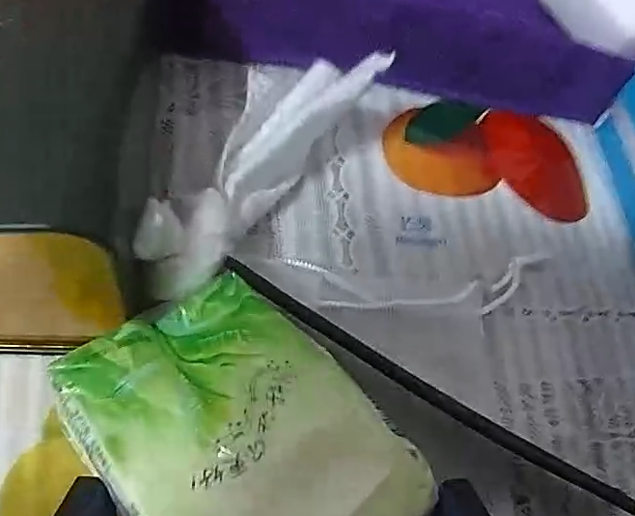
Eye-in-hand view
pixel <306, 509> or pixel <455, 228> nearer camera: pixel <306, 509>
lens-to-pixel <107, 128> distance: 10.8 centimeters
farther from camera (pixel <120, 96> vs pixel <213, 154>): pixel <213, 154>
camera range to pixel <624, 457>: 16.0 centimeters
camera depth of pixel <350, 496>: 9.7 centimeters
line length pixel <120, 96> to pixel <306, 509>: 8.8 centimeters
pixel <455, 228> ↔ pixel <107, 128> distance: 11.8 centimeters
true distance pixel <213, 154> to pixel <624, 457>: 16.0 centimeters
